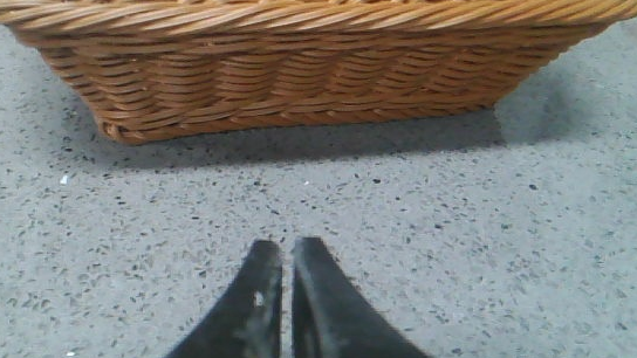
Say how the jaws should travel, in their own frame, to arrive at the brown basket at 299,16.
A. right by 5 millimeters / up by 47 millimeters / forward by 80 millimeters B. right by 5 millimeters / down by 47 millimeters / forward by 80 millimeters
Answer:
A
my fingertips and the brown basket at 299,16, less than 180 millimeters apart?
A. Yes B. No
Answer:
A
